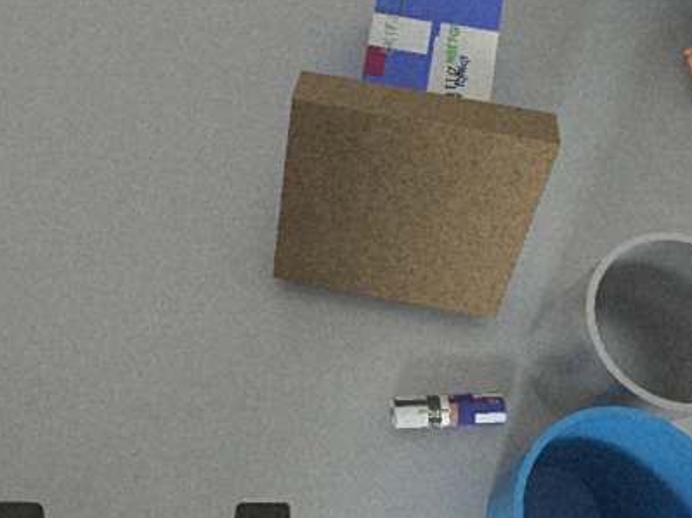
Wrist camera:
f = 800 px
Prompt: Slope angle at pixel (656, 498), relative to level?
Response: 83°

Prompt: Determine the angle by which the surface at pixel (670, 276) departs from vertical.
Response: 0°

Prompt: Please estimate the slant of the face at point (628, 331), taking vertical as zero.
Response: 90°

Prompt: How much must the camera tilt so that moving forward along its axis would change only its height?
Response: 19°

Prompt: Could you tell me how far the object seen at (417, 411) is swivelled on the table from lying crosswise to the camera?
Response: 3°

